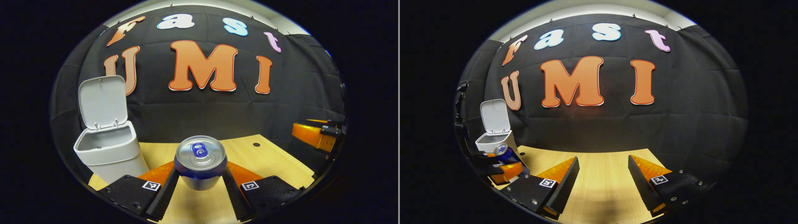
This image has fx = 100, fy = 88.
lens-to-spot at pixel (574, 112) distance = 20.8 in
Distance (the spot at pixel (666, 155), the spot at pixel (574, 112)) = 30.2 in
camera-to-spot at pixel (666, 155) distance = 23.0 in
the spot at pixel (532, 136) camera distance = 22.9 in
the spot at pixel (631, 104) distance to camera = 20.2 in
the spot at pixel (580, 122) depth = 21.5 in
